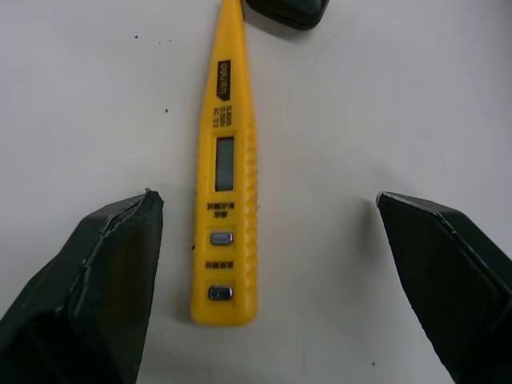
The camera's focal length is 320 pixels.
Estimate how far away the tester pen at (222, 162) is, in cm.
9.9
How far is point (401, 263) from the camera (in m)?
0.087
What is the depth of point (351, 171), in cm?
10.9
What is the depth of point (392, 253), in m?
0.093
